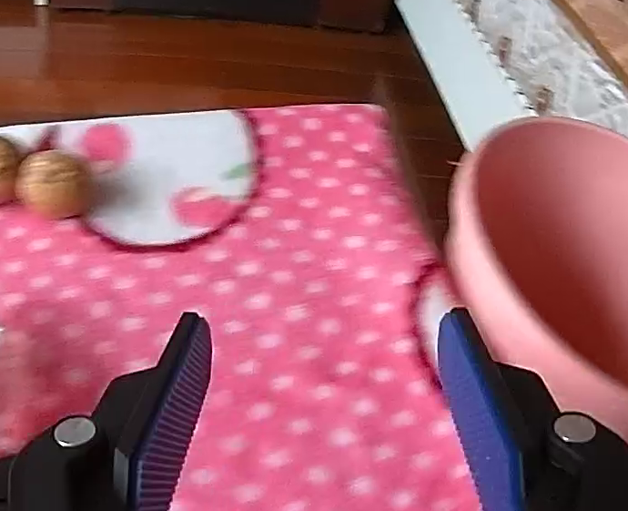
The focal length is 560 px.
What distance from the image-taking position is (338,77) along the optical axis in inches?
51.44

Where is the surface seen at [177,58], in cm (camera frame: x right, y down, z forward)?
(-33.4, -46.7, 126.7)

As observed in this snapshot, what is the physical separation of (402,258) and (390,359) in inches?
2.23

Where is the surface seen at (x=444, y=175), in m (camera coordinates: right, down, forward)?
(0.271, -0.164, 1.138)

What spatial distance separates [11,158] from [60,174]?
0.100 feet

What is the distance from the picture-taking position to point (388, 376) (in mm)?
243

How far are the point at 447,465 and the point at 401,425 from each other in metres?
0.03

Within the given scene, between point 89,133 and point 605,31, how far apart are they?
0.62 meters

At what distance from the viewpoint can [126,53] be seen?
1.26 metres

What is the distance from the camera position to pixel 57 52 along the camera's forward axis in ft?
4.02

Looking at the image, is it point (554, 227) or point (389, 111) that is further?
point (389, 111)

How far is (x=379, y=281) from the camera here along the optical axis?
273 mm

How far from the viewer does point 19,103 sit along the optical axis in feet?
3.58

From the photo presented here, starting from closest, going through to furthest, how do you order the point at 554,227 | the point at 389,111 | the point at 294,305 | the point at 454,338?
the point at 454,338, the point at 294,305, the point at 554,227, the point at 389,111

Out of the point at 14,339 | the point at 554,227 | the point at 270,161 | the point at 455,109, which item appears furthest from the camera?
the point at 455,109

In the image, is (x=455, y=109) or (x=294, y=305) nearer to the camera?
(x=294, y=305)

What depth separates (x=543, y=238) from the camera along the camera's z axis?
0.40 metres

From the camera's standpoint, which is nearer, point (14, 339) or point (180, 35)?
point (14, 339)

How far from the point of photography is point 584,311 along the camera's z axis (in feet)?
1.42

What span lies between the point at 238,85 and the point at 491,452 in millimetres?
1238

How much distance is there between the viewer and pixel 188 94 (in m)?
1.19

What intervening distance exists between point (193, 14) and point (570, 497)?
1.49 meters

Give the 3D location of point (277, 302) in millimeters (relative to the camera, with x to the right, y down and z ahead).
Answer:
(-17, 22, 262)
